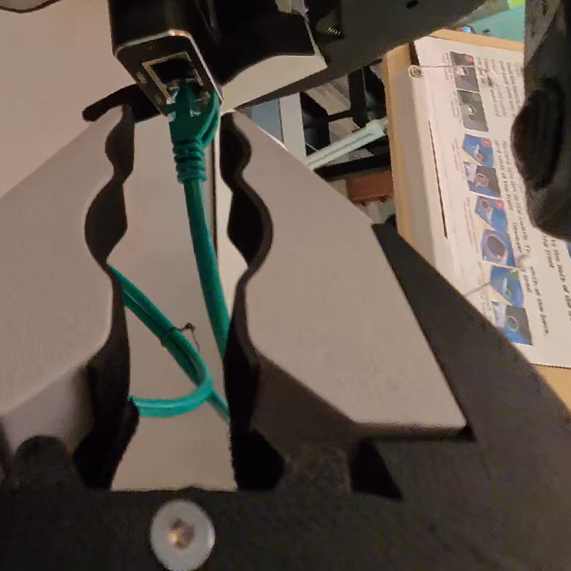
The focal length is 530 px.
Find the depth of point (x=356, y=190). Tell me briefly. Around 2.952 m.
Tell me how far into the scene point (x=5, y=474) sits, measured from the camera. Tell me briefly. Point (x=5, y=474) sits about 0.066 m away.
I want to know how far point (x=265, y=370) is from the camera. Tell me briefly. Somewhere near 0.074 m.
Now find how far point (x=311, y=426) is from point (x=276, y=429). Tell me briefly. Roughly 0.007 m in a straight line.
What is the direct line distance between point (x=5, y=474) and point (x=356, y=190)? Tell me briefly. It comes to 2.965 m.
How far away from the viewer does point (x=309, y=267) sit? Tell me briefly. Maybe 0.088 m.
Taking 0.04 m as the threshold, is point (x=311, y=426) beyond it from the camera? yes
